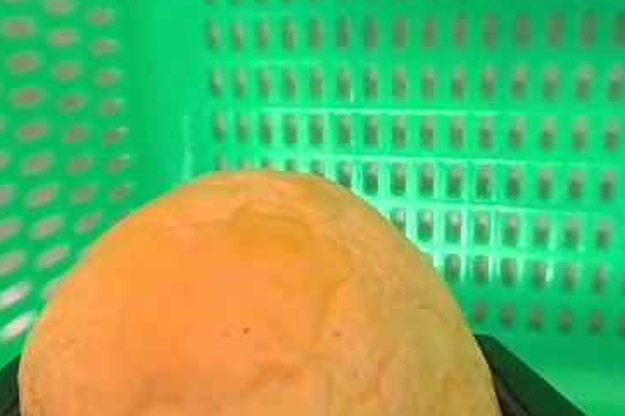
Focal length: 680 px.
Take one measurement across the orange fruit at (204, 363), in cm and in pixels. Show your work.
Real size ≈ 5.5 cm
Edges: (19, 363), (486, 363)
Size in the image = 486 − 19 = 467 px
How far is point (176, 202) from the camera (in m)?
0.085
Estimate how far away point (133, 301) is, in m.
0.074
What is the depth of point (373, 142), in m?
0.166
